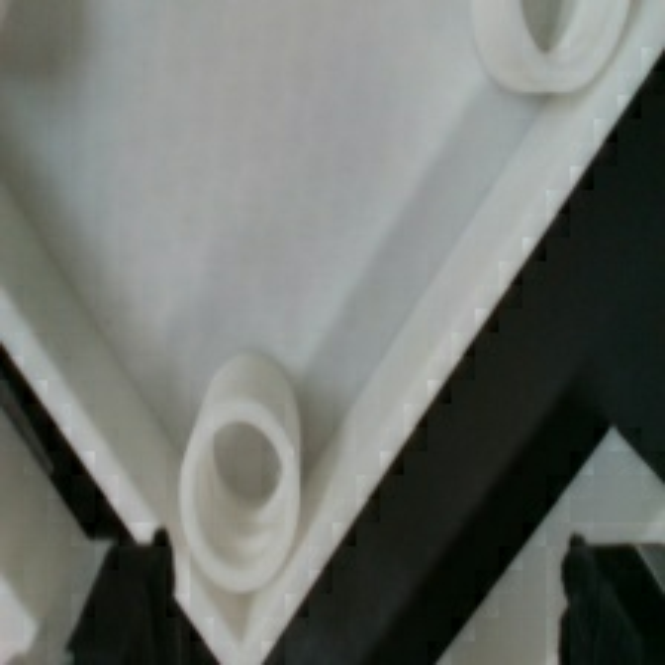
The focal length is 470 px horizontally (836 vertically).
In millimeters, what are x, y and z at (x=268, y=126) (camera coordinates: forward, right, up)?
(138, -20, 33)

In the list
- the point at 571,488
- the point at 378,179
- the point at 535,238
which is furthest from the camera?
the point at 571,488

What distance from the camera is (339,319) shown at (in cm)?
14.8

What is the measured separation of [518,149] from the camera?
142mm

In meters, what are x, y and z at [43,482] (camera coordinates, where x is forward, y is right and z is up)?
(0.149, -0.093, -0.028)

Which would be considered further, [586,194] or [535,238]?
[586,194]

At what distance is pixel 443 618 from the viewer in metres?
0.168

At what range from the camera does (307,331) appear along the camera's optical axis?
5.81 inches

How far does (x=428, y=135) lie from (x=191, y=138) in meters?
0.070

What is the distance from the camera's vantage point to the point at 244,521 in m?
0.146

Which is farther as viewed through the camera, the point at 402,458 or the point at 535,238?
the point at 402,458

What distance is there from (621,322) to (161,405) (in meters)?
0.151

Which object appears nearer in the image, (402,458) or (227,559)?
(227,559)

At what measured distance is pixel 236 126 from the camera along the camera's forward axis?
138 millimetres

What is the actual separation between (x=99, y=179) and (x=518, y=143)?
124 millimetres

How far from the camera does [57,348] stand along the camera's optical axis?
0.126 metres

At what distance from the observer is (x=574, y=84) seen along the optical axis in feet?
0.387

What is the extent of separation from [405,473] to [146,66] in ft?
0.350

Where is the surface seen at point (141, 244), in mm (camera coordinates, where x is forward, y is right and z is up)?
(141, -59, 14)

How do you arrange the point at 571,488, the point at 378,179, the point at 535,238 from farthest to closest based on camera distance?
the point at 571,488
the point at 378,179
the point at 535,238

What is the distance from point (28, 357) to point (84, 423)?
17 mm

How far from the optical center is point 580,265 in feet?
0.502

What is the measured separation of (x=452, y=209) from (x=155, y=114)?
9.0 cm
